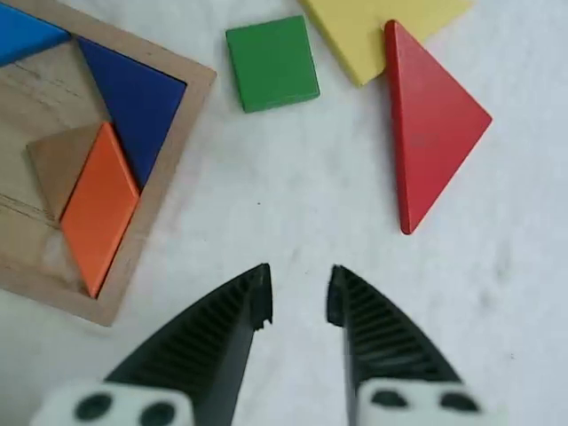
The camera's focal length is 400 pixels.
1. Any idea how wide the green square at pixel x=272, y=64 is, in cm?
The green square at pixel x=272, y=64: about 3.5 centimeters.
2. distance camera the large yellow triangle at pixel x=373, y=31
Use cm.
About 18.2 centimeters from the camera.
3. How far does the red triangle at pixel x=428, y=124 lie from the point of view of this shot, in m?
That's 0.184 meters.
